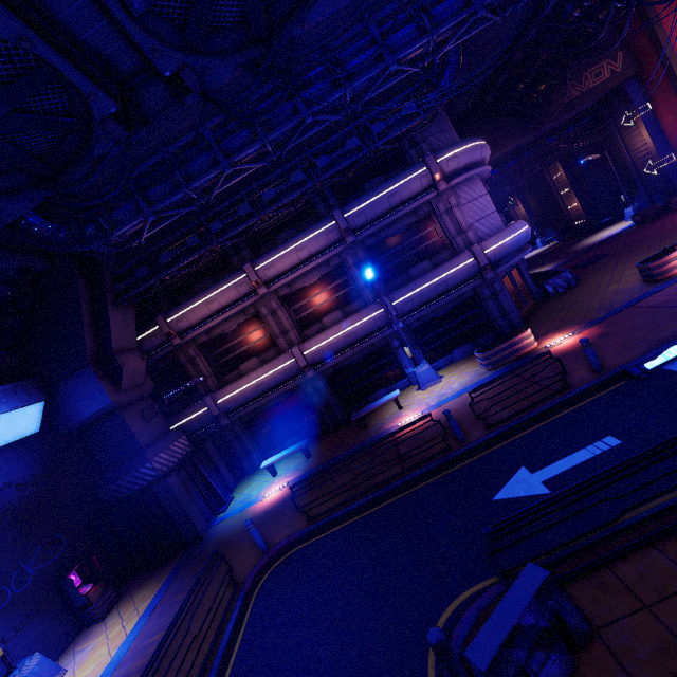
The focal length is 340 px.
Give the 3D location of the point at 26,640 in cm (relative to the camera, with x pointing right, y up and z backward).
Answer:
(-942, -913, -1023)

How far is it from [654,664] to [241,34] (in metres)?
13.0

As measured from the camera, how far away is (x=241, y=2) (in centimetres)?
742

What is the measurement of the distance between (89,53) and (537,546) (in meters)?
13.0

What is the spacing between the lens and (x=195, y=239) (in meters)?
13.8

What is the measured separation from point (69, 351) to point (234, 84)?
11608mm

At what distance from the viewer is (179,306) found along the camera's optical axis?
16.7 metres

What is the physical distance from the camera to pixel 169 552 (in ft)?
44.5

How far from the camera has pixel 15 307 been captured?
1144cm

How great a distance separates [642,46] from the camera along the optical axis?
2188cm

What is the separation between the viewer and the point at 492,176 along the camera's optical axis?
27.4 m

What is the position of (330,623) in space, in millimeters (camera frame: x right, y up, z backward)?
(-159, -5708, -6777)

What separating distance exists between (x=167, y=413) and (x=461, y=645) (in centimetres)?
1705

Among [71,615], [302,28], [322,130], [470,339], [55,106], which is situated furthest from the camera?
[470,339]

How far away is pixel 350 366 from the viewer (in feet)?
58.4

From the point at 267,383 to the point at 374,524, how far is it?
9.43m

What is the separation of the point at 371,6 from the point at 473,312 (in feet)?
41.4

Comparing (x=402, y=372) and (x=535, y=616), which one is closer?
(x=535, y=616)

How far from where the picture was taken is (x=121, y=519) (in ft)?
44.8

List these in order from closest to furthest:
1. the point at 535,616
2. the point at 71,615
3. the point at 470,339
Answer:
the point at 535,616, the point at 71,615, the point at 470,339

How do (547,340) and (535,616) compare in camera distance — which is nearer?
(535,616)

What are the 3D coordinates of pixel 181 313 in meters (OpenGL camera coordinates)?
(-7.70, 1.22, -16.59)
